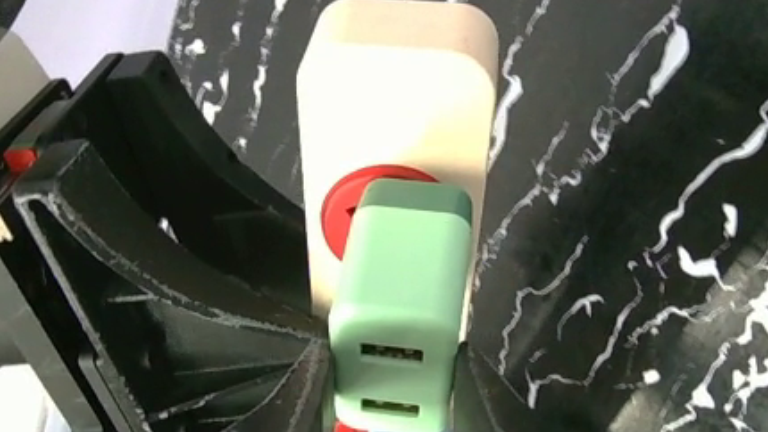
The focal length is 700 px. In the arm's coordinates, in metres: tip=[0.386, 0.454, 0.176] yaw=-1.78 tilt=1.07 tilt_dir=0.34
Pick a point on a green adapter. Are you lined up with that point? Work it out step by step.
Green adapter: pixel (402, 286)
Spot straight below the gripper: (395, 359)
Error right in the image ~ 0.010 m
Error up in the image ~ 0.016 m
Image right, in the arm's axes = (cos(yaw), sin(yaw)) = (cos(-1.78), sin(-1.78)) = (-0.208, -0.978)
Image up, in the arm's axes = (-sin(yaw), cos(yaw)) = (0.978, -0.208)
Move = error right * image right + error up * image up = 0.010 * (-0.208, -0.978) + 0.016 * (0.978, -0.208) = (0.014, -0.013) m
New position = tip + move = (0.386, 0.454) + (0.014, -0.013) = (0.400, 0.441) m
Length of the move = sqrt(0.014**2 + (-0.013)**2) = 0.019 m
Lined up (within 0.02 m)? 0.019 < 0.02, so yes
